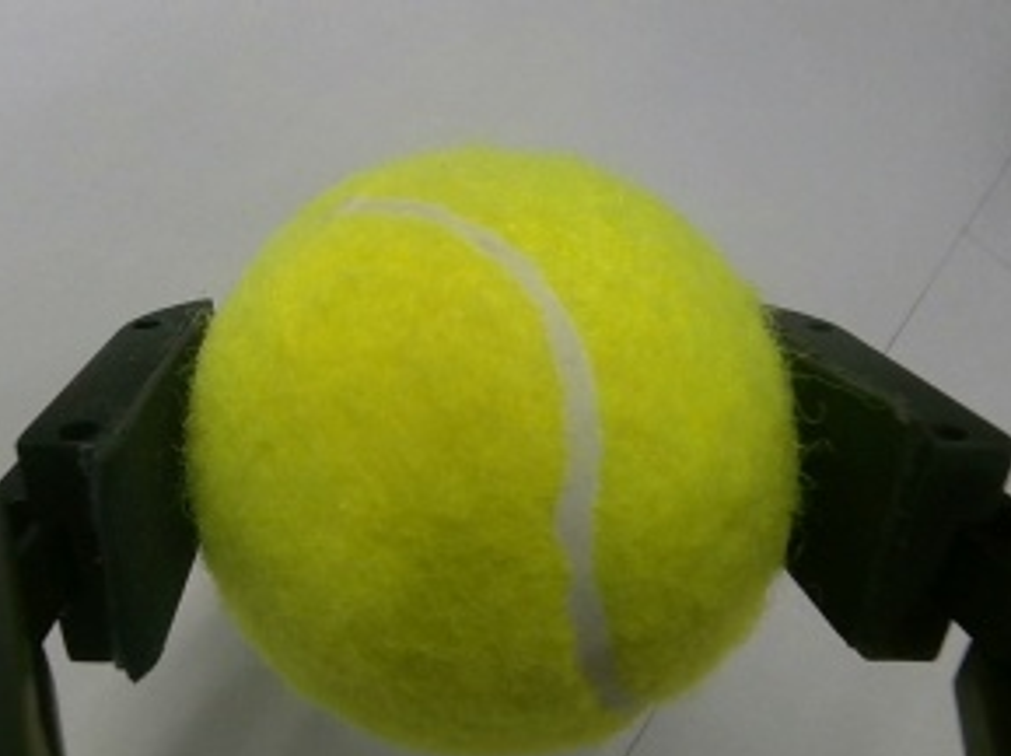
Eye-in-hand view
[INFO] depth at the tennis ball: 71 mm
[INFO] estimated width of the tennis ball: 68 mm
